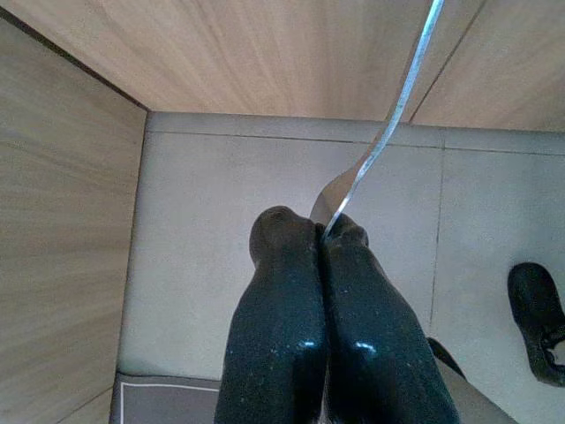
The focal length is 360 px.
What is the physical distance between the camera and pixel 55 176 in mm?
490

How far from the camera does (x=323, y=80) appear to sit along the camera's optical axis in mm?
481

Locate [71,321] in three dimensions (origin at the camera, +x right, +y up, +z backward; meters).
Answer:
(-0.340, -0.176, -0.561)

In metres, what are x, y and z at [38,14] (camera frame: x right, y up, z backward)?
(-0.257, 0.202, -0.370)

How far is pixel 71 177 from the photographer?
52.1 cm

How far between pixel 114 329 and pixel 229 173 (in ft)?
1.23

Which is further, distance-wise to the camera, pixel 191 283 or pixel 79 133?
pixel 191 283

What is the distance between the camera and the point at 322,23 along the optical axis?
342 mm

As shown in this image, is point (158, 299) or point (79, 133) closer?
point (79, 133)

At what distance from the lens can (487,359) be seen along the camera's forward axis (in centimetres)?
60.8

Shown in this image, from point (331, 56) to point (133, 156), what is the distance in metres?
0.45

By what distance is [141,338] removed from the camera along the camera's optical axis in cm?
70.4

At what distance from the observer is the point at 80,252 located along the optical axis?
1.855 ft

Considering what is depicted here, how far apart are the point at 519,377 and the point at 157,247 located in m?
0.69

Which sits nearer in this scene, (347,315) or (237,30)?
(347,315)

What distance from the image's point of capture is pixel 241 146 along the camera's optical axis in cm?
69.9

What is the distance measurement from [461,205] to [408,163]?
11.8 centimetres

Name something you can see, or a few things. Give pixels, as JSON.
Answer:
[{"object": "fork", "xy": [388, 124]}]
